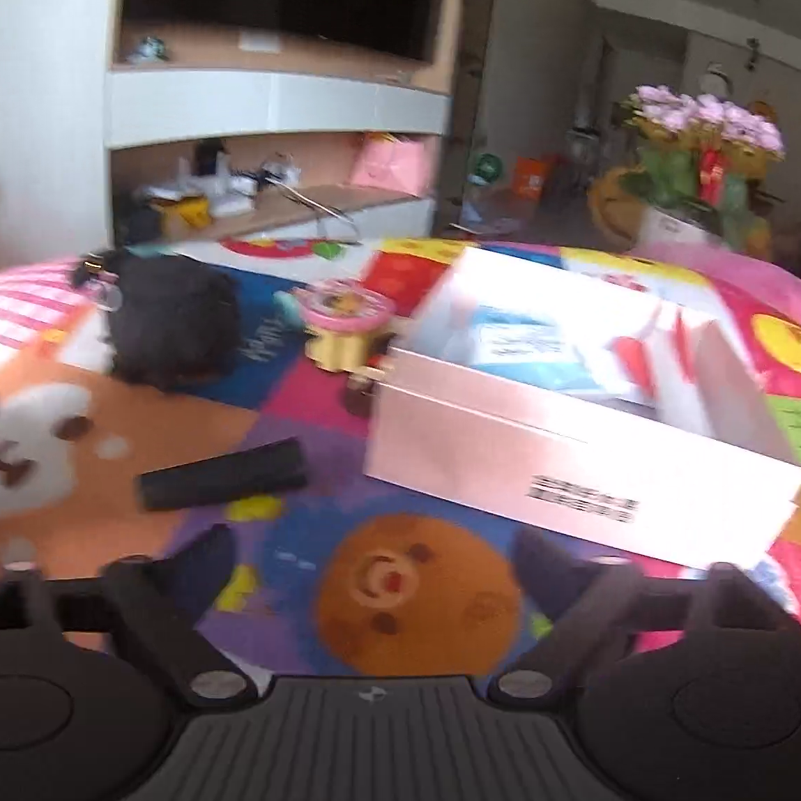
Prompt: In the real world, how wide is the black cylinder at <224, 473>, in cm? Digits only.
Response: 2.1

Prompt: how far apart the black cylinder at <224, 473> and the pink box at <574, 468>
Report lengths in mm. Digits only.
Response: 147

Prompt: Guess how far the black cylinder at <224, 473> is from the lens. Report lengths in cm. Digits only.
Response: 21.5

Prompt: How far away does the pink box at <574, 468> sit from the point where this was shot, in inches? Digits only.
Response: 8.0

